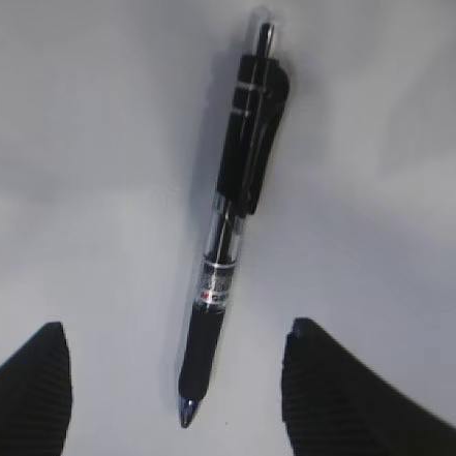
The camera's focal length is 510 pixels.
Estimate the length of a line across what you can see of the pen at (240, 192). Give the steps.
Actual size ≈ 13.2 cm
Edges: (200, 400), (274, 25)
Size in the image = √((274 − 200)² + (400 − 25)²) = 382 px
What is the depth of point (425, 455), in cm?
6.7
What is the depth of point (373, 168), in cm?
16.0
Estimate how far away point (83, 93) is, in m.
0.17
